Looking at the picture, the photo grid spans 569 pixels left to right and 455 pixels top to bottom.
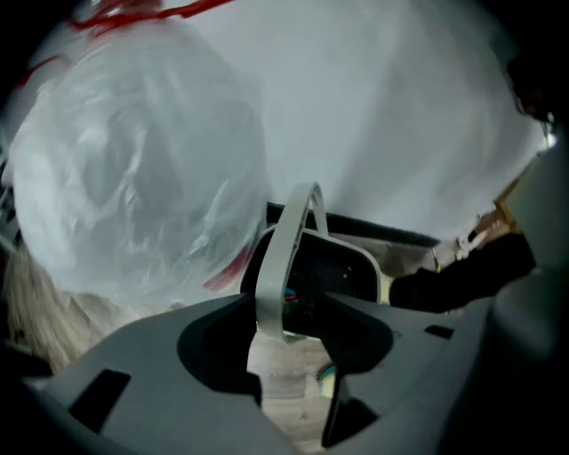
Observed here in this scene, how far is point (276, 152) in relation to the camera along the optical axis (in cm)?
28.1

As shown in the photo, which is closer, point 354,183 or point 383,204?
point 354,183

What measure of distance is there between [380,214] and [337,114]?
35.5 cm

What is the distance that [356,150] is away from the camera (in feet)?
0.829

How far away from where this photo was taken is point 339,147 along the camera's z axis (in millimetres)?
255

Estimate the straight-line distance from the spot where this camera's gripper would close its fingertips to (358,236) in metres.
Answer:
0.515

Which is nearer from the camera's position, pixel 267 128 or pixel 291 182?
pixel 267 128

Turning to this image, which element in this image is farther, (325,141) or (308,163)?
(308,163)

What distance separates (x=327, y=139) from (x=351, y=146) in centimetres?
5.6

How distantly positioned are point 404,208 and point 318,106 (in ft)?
1.348

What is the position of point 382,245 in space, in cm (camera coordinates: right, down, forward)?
(44.3, 8.0, 51.8)

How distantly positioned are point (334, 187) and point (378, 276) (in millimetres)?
249

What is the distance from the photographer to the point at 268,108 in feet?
0.668

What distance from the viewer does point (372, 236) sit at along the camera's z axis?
19.98 inches

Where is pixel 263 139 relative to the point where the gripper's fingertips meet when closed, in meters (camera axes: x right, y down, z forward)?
(-0.051, -0.245, 0.147)

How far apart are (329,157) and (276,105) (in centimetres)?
15.9

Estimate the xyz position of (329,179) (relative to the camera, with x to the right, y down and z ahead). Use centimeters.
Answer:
(11.9, -12.7, 32.7)

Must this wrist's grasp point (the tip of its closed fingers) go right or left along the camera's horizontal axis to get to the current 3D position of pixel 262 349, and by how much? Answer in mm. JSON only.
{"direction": "left", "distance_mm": 71}

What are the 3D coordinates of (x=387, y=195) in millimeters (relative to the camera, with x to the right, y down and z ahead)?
(310, -95, 338)

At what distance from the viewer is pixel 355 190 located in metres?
0.346

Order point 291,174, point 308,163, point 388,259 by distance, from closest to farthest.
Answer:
point 308,163
point 291,174
point 388,259

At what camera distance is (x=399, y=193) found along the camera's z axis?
1.050 feet

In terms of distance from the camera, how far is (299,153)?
279mm

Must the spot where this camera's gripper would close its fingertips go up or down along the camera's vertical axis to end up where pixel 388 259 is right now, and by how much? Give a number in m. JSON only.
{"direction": "down", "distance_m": 0.089}

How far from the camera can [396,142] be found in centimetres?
21.4

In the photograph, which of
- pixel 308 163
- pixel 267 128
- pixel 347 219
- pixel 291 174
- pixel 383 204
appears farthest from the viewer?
pixel 347 219

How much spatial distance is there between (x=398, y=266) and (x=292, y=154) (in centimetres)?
64.2
